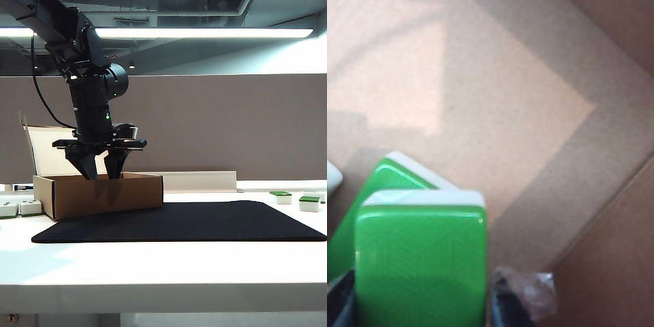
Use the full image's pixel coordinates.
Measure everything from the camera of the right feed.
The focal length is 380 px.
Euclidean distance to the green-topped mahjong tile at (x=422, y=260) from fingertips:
1.1cm.
